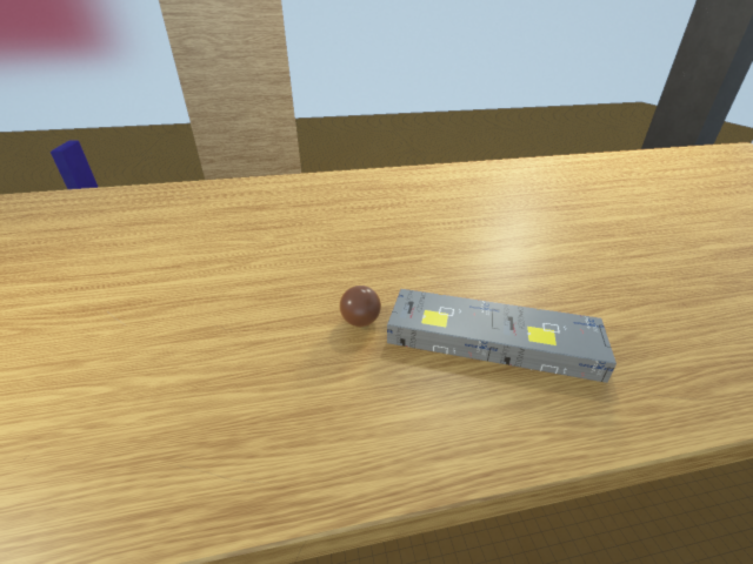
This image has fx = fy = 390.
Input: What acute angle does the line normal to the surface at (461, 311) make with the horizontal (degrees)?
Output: approx. 90 degrees
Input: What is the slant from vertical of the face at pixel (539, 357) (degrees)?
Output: approx. 0 degrees
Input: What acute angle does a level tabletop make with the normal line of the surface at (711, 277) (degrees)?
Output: approx. 90 degrees
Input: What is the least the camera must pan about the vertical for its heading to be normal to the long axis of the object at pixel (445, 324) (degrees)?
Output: approx. 15 degrees
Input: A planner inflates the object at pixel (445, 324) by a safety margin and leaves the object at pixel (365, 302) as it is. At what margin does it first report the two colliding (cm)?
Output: approx. 1.3 cm
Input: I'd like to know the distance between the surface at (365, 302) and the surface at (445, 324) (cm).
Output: approx. 8.0 cm
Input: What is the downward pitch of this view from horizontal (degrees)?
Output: approx. 34 degrees
